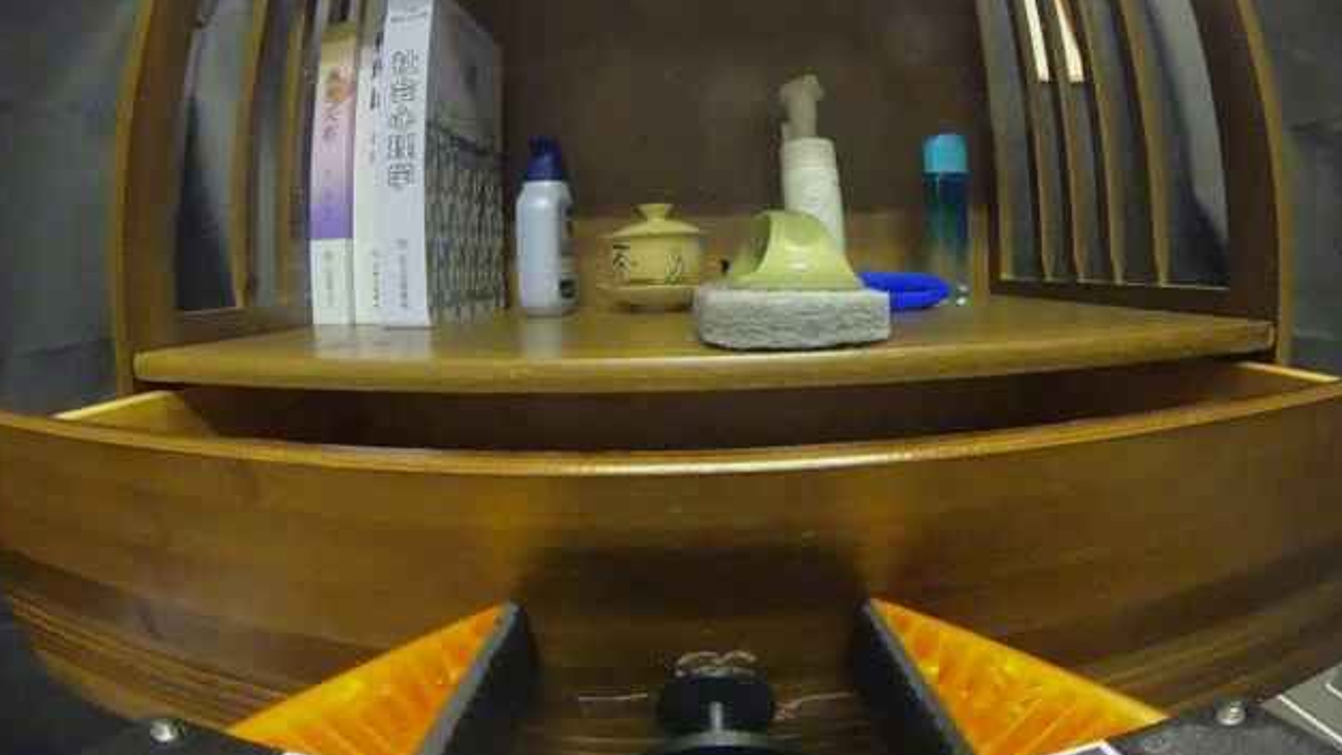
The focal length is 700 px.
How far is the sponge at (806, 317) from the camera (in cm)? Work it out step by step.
True span ≈ 7.4 cm
Opposite edges: (695, 315), (890, 320)
Span in pixels = √((890 − 695)² + (320 − 315)²) = 195 px
Depth = focal length × true span ÷ span in pixels = 700 × 7.4 ÷ 195 = 26.6 cm
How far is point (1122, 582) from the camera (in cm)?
14.6
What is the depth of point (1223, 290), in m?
0.276
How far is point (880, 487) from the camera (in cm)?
14.4
